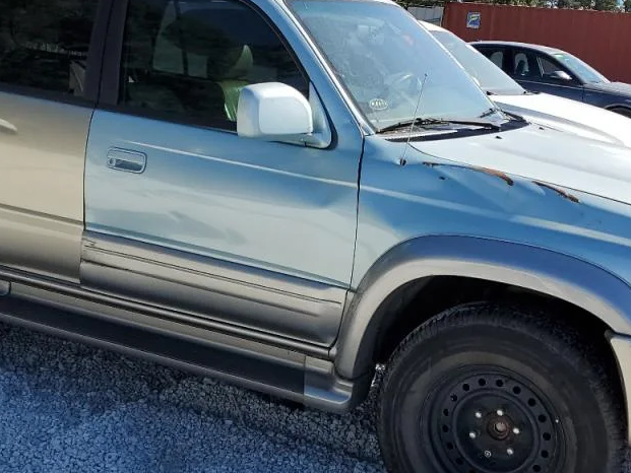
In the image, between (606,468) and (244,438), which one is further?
(244,438)

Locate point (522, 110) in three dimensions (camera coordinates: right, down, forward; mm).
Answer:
(1824, -1115, 8529)

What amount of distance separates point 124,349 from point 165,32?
1.28 m

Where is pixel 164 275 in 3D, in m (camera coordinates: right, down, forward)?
(-0.60, 0.15, 3.76)

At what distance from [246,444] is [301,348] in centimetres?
68

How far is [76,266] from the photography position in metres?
3.95

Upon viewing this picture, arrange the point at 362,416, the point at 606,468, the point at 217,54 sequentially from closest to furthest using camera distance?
the point at 606,468 → the point at 217,54 → the point at 362,416

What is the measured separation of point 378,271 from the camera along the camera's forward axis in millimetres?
3330

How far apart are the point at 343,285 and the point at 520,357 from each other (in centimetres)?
67

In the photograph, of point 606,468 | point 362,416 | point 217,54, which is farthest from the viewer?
point 362,416

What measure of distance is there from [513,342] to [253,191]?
108 cm

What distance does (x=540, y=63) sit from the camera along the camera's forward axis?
544 inches

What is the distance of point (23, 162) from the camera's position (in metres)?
3.98

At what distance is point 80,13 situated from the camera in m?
4.00

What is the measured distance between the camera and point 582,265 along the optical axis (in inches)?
120

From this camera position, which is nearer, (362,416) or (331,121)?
(331,121)

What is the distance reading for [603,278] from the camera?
9.93 ft

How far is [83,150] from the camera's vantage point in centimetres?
384

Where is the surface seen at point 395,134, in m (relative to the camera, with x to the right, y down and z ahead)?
(0.29, -0.37, 3.51)

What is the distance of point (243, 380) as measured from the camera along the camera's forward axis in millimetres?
3477

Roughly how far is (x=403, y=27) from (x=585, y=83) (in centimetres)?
1032

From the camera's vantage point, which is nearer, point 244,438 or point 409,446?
point 409,446

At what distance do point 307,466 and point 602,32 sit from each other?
24.2 m
